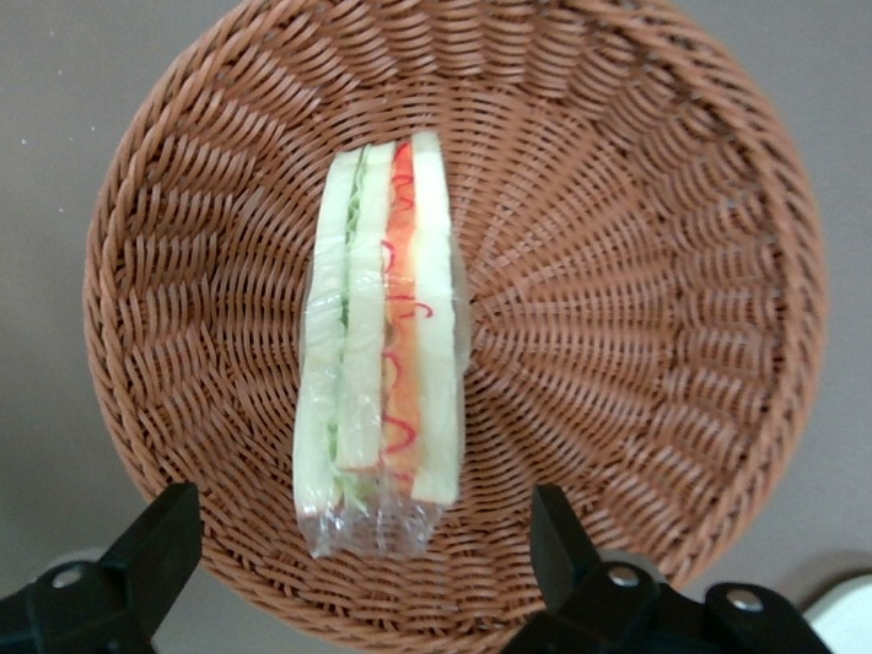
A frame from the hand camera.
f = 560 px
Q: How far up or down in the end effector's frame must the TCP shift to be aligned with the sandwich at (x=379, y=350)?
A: 3.9 cm up
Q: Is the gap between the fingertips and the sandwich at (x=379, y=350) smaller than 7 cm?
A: Yes
